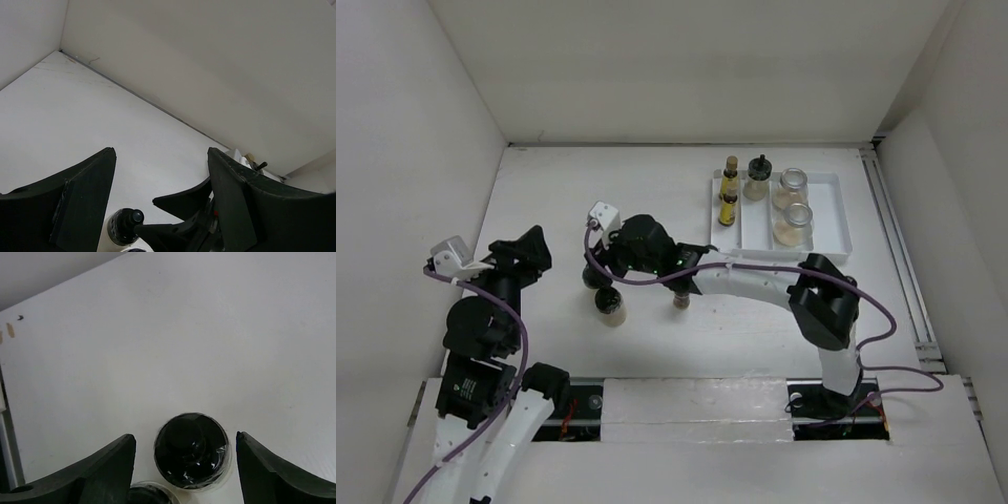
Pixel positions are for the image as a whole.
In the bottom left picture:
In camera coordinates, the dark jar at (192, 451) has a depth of 16.6cm.
